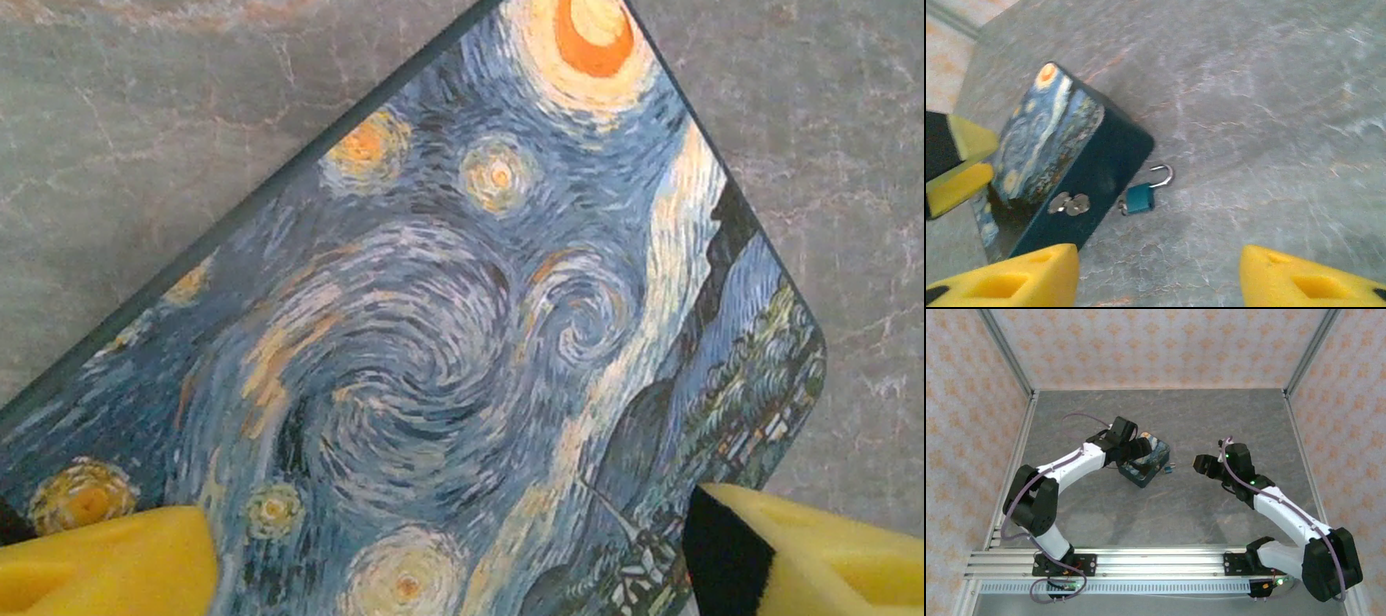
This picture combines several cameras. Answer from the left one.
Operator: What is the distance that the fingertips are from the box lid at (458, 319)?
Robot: 3.4 cm
